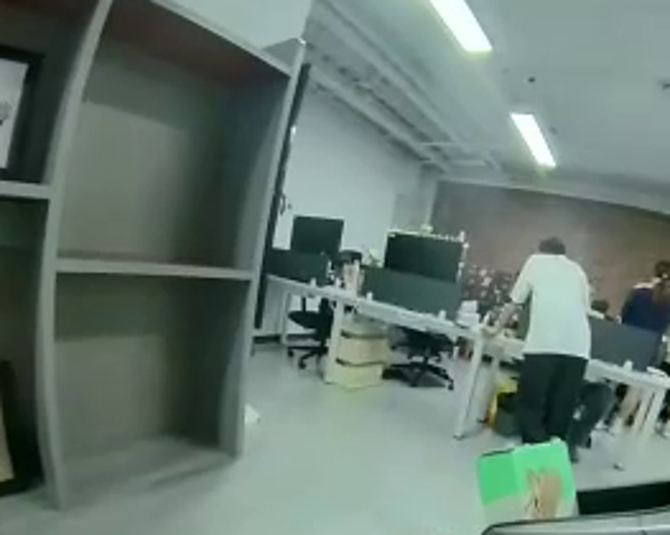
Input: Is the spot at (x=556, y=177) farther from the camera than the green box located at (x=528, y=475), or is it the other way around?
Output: the spot at (x=556, y=177)
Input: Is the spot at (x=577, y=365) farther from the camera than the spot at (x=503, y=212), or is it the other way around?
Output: the spot at (x=503, y=212)
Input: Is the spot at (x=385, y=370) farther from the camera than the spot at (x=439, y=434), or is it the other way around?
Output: the spot at (x=385, y=370)
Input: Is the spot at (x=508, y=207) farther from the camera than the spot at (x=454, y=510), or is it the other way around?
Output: the spot at (x=508, y=207)
